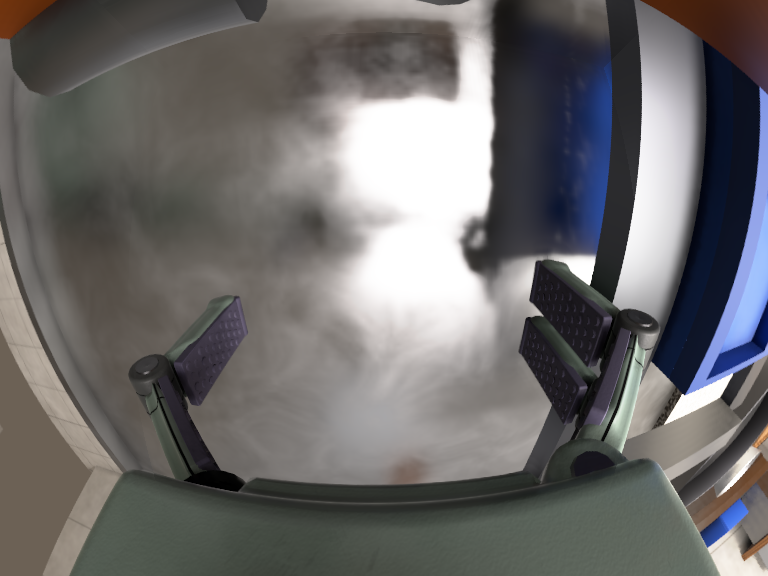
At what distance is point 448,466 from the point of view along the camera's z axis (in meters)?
0.250

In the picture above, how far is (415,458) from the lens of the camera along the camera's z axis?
241 millimetres

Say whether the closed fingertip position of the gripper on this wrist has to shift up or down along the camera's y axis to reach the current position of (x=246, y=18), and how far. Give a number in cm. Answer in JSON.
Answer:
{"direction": "up", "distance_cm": 3.9}

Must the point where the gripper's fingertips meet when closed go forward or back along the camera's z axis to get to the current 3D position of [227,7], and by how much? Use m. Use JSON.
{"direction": "back", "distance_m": 0.108}

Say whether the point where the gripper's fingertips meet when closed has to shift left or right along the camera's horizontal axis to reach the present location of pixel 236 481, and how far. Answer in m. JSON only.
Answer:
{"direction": "left", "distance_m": 0.028}

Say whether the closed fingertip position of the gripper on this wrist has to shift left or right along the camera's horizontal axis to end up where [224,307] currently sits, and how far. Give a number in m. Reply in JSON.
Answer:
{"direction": "left", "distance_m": 0.063}

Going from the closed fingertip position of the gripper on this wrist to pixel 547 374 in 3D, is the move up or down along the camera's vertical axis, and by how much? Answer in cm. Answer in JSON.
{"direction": "down", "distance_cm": 2.3}

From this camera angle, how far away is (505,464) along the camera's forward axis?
0.847 ft

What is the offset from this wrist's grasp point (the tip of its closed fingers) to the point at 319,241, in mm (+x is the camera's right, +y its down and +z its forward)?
(-33, -34, 32)

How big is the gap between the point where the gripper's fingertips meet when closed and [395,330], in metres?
0.059

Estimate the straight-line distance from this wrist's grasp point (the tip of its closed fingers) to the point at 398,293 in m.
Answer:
0.048

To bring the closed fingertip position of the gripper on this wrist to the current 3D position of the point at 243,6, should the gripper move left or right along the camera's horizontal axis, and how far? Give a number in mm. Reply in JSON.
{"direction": "left", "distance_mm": 16}

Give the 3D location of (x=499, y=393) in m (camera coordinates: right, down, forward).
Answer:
(0.083, 0.076, 0.215)

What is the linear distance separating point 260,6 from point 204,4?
0.010 meters

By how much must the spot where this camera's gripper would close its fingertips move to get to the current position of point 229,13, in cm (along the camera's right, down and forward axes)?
(-1.7, -3.9, -10.7)

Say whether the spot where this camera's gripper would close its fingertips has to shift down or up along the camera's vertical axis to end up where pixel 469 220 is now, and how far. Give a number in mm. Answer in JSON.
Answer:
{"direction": "up", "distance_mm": 45}

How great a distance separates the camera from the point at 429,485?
4.0cm

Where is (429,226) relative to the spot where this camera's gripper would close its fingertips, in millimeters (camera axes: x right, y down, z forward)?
(22, -41, 32)
